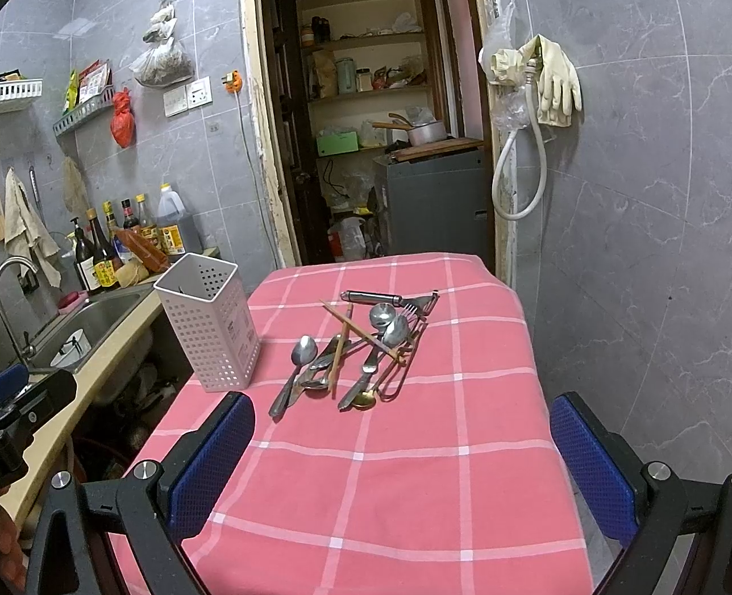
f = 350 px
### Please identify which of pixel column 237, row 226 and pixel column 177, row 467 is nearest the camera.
Pixel column 177, row 467 is nearer the lens.

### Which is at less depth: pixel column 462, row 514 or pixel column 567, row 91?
Pixel column 462, row 514 is closest.

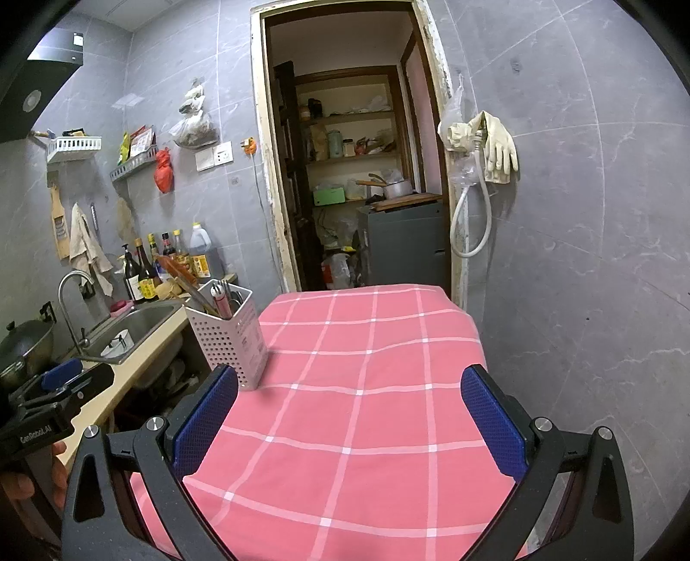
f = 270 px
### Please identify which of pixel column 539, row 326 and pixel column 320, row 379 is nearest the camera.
Pixel column 320, row 379 is nearer the lens.

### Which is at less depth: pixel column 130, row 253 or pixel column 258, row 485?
Pixel column 258, row 485 is closest.

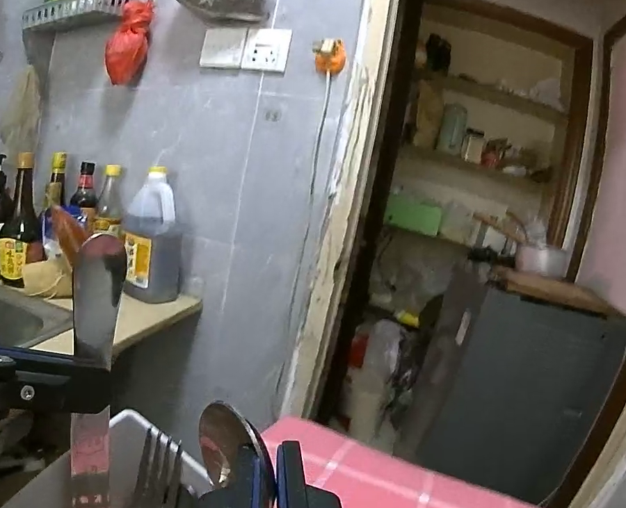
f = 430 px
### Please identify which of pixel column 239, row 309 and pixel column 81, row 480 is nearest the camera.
Pixel column 81, row 480 is nearer the lens.

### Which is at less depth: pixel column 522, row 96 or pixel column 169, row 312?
Pixel column 169, row 312 is closest.

